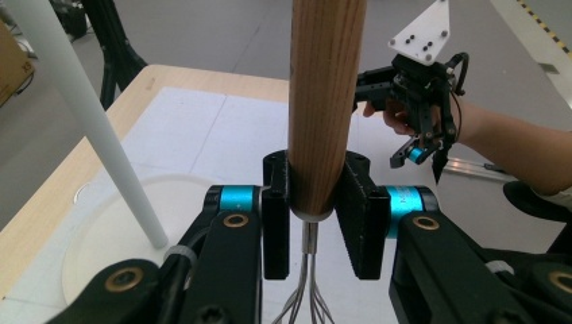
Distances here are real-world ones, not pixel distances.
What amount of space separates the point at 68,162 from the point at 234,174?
0.874ft

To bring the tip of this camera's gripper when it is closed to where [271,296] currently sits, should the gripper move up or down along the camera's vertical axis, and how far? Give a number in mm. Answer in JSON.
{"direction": "down", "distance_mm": 143}

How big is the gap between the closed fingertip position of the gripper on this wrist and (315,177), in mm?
18

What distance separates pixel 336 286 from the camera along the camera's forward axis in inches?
13.17

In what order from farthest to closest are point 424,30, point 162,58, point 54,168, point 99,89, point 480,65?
point 480,65, point 162,58, point 99,89, point 54,168, point 424,30

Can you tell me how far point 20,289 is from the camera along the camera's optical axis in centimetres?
31.4

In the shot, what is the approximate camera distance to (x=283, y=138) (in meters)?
0.490

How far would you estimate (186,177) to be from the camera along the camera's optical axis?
0.413m

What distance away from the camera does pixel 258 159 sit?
456 millimetres

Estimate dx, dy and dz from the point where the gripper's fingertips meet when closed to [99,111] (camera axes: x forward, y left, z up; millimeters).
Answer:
(89, 139, 41)

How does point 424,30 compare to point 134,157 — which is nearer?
point 424,30

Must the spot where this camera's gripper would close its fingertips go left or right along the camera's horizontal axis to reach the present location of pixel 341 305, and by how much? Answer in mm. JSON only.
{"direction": "right", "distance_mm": 53}

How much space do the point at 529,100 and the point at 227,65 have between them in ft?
6.046

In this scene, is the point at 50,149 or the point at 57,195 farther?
the point at 50,149

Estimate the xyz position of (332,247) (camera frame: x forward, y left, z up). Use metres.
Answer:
(0.367, -0.060, -0.109)

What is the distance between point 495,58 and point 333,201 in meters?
2.594

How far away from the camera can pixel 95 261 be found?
32.8cm

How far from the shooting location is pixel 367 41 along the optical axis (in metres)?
2.106

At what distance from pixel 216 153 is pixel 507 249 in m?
1.176

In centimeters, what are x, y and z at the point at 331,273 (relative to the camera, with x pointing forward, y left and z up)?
(34.5, -5.5, -13.3)

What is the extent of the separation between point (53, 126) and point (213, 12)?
4.871 feet

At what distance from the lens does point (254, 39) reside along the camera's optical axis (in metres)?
2.051

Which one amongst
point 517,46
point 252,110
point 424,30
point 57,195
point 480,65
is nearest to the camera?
point 424,30

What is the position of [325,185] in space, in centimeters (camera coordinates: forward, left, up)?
(9.7, -1.4, -0.8)

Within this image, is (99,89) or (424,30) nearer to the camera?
(424,30)

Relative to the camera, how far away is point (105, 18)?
1.066 metres

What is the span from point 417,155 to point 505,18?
323.1 centimetres
